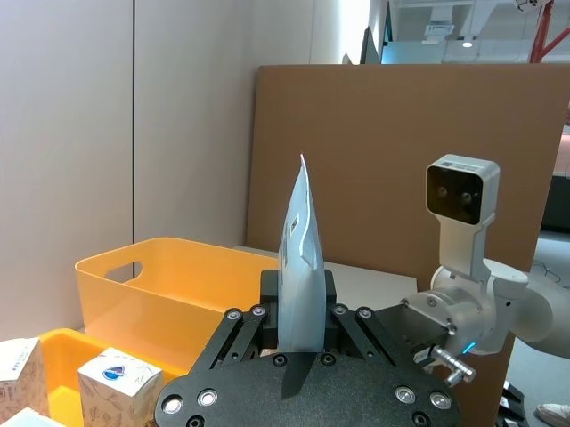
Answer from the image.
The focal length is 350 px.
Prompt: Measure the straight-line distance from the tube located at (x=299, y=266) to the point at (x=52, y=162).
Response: about 44.5cm

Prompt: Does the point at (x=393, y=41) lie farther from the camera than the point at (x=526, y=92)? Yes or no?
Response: yes

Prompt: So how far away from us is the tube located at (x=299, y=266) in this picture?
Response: about 14.2cm

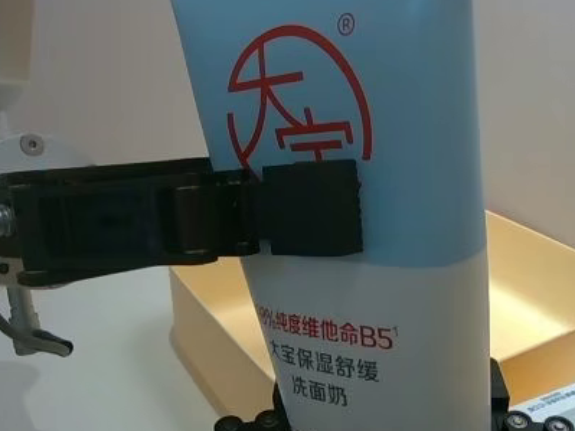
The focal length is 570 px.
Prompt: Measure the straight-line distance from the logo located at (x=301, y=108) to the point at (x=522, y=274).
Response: about 50.3cm

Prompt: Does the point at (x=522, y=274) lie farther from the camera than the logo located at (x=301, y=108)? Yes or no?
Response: yes

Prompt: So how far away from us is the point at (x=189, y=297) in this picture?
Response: about 39.6cm

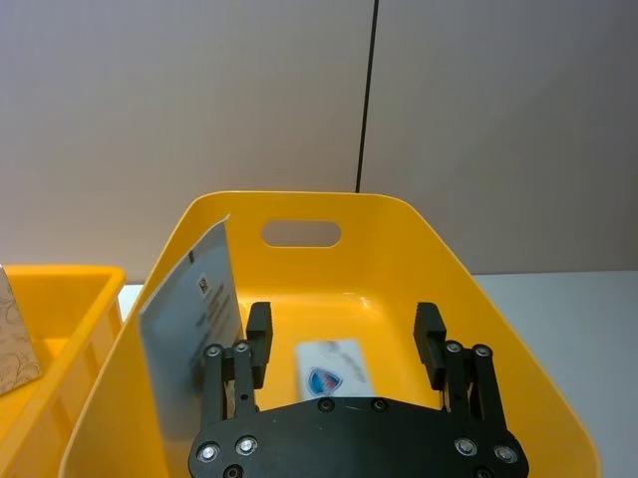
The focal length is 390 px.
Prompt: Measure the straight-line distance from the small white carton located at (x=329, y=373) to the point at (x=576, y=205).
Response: about 36.1cm

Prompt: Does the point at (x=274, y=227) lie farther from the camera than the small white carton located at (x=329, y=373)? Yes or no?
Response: yes

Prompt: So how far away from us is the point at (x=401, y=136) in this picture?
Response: about 39.5cm

